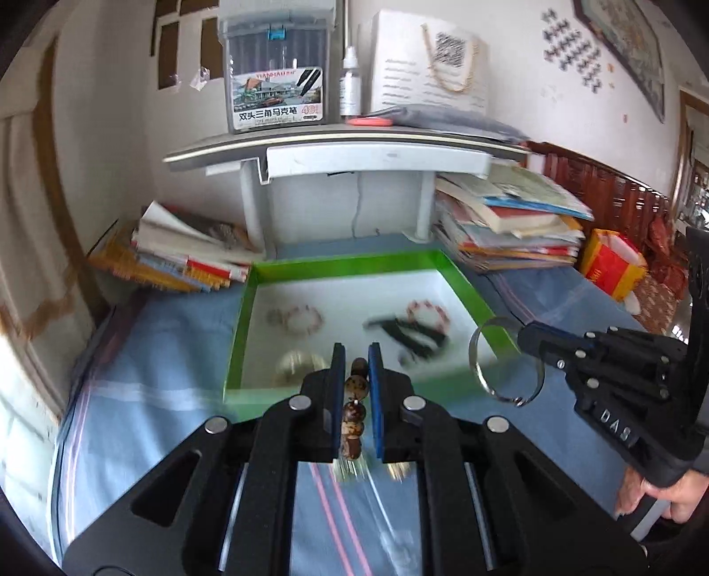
The surface at x=536, y=349: more than 20cm from the lens or not?
A) No B) Yes
-> A
please estimate depth for the surface at x=305, y=167
A) 23.2cm B) 47.5cm C) 11.3cm D) 97.3cm
-> A
What's the z-distance of the surface at x=329, y=280 from the camera?
A) 38.2cm B) 21.0cm
-> A
Report the depth value at the surface at x=150, y=192.
A) 41.7cm B) 26.2cm
-> A
Compute the depth of the surface at x=329, y=167 in camera coordinates.
A) 23.8cm B) 5.5cm C) 11.4cm D) 2.6cm
-> A
does the camera sit more than 68cm from the surface at x=208, y=229
A) No B) Yes
-> A
